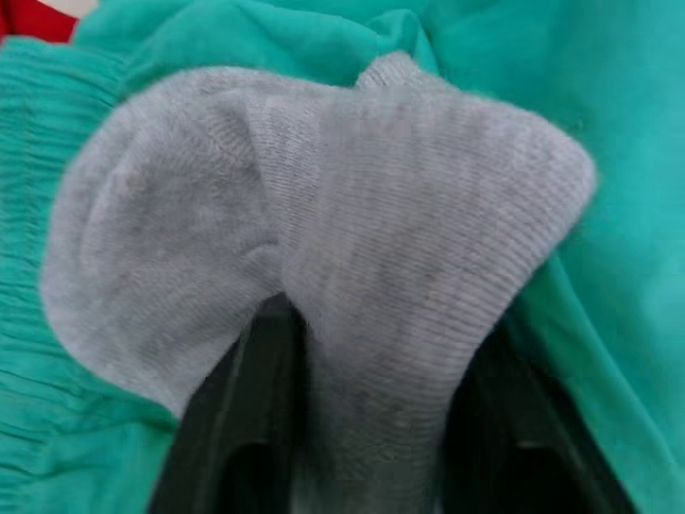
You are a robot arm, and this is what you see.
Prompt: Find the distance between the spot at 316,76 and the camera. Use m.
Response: Approximately 0.099 meters.

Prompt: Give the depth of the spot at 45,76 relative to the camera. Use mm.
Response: It's roughly 104 millimeters from the lens.

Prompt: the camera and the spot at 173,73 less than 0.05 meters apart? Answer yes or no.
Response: No

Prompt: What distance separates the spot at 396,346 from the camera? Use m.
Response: Around 0.061 meters.

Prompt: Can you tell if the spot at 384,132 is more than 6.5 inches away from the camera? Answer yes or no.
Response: No

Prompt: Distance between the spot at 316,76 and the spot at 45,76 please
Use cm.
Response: Looks like 6.8 centimeters.

